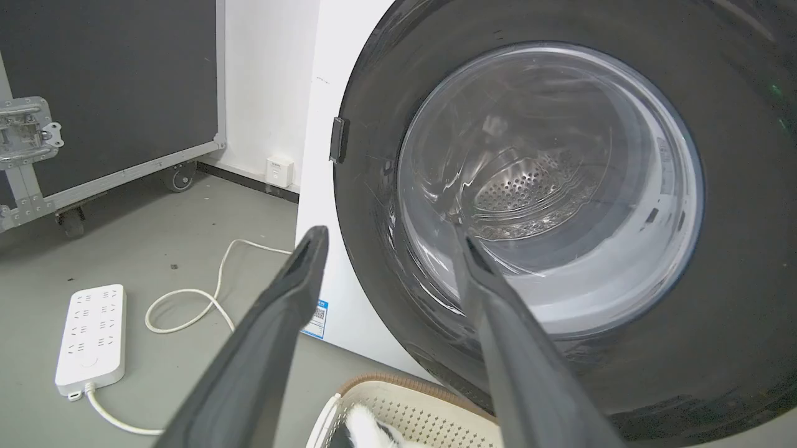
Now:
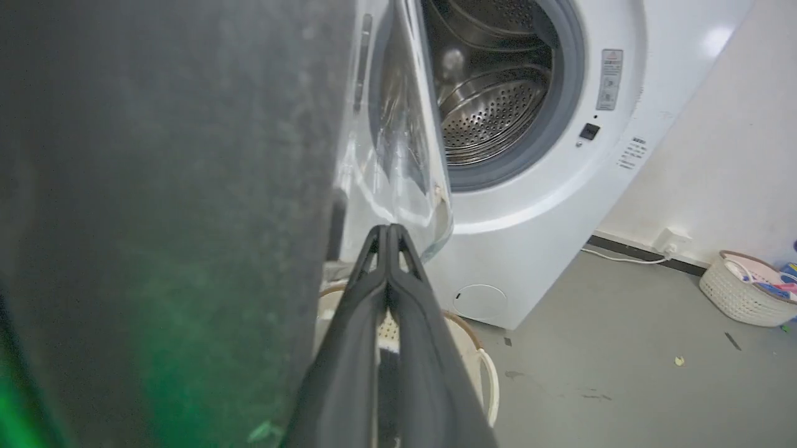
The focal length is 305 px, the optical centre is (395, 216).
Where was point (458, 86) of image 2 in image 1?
[500, 152]
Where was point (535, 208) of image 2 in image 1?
[595, 296]
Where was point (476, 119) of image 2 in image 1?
[519, 183]
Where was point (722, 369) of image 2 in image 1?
out of view
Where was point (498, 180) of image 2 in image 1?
[551, 263]
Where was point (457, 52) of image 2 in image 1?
[499, 118]
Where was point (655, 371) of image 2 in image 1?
out of view
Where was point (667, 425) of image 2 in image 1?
out of view
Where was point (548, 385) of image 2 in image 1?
out of view
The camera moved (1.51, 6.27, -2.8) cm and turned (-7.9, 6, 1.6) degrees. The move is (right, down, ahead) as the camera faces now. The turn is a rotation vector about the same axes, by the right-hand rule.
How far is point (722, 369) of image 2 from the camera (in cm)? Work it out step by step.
Match in image 1: out of view, so can't triangulate
Depth ≈ 77.6 cm
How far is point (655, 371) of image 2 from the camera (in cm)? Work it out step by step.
Match in image 1: out of view, so can't triangulate
Depth ≈ 72.9 cm
